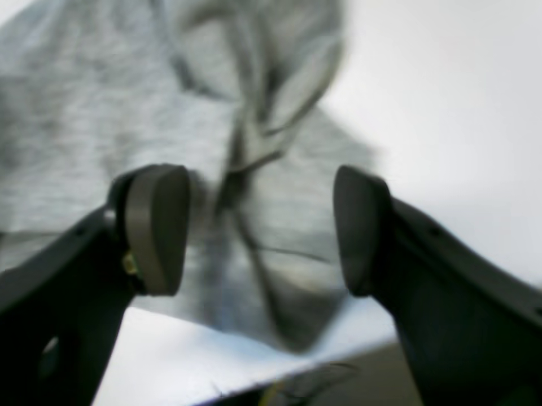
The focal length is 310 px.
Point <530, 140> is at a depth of 13.5 cm.
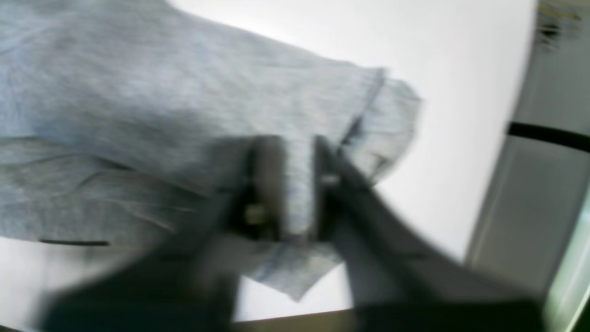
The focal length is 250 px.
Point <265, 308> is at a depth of 23.0 cm.
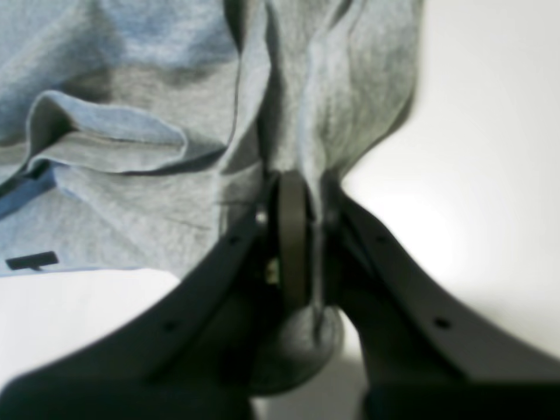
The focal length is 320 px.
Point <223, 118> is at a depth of 13.7 cm.
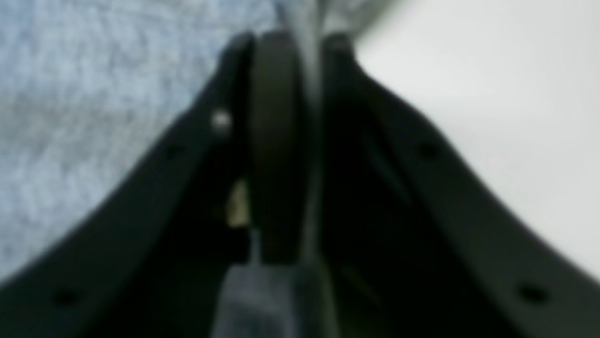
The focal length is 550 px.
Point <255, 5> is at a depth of 12.3 cm.
